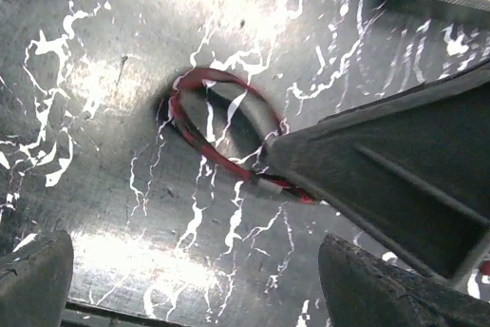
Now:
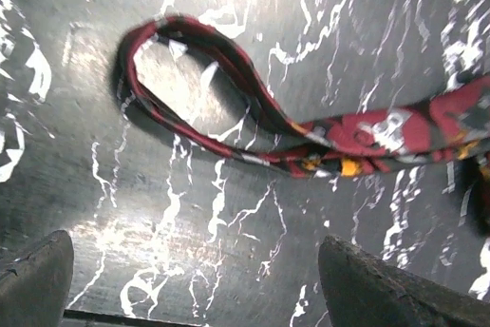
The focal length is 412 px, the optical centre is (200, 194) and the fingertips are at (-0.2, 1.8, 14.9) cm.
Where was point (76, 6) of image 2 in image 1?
[128, 39]
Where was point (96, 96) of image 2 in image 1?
[138, 117]
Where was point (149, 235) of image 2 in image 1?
[173, 243]
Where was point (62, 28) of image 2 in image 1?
[114, 58]
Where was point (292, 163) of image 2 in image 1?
[301, 190]
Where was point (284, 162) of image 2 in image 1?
[294, 188]
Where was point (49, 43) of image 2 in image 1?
[103, 69]
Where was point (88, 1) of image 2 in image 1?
[138, 36]
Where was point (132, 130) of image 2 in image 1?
[166, 149]
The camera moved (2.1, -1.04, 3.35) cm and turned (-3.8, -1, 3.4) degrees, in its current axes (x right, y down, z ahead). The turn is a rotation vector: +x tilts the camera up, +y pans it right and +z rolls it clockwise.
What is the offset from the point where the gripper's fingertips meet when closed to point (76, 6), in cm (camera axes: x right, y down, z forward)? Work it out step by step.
Match in image 1: (128, 39)
Lens distortion: small
Without the rotation = (128, 39) rotated by (3.8, 1, -3.4) degrees = (123, 12)
Shift in x = 123 - 76 = 47 px
Pixels from centre = 123 - 200 = -77 px
Depth = (focal length * move right - pixels from centre * move ahead) / shift = (412 * 2.1 - (-77) * 3.35) / 47 = (865.2 - (-257.95)) / 47 = 1123.15 / 47 = 23.9 cm
Right of the camera = (x - centre x) * depth / focal length = (76 - 200) * 23.9 / 412 = -7.2 cm
Down from the camera = (y - centre y) * depth / focal length = (6 - 194) * 23.9 / 412 = -10.9 cm
Offset = (right, down, depth) - fingertips = (-7.2, -10.9, 23.9) - (-0.2, 1.8, 14.9) = (-7.0, -12.7, 9.0) cm
Would the fingertips close on that exact spot? no
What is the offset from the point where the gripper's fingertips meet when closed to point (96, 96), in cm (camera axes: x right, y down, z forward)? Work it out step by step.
Match in image 1: (138, 117)
Lens distortion: small
Without the rotation = (138, 117) rotated by (3.8, 1, -3.4) degrees = (139, 92)
Shift in x = 139 - 96 = 43 px
Pixels from centre = 139 - 200 = -61 px
Depth = (focal length * move right - pixels from centre * move ahead) / shift = (412 * 2.1 - (-61) * 3.35) / 43 = (865.2 - (-204.35)) / 43 = 1069.55 / 43 = 24.9 cm
Right of the camera = (x - centre x) * depth / focal length = (96 - 200) * 24.9 / 412 = -6.3 cm
Down from the camera = (y - centre y) * depth / focal length = (96 - 194) * 24.9 / 412 = -5.9 cm
Offset = (right, down, depth) - fingertips = (-6.3, -5.9, 24.9) - (-0.2, 1.8, 14.9) = (-6.1, -7.7, 10.0) cm
Would the fingertips close on that exact spot? no
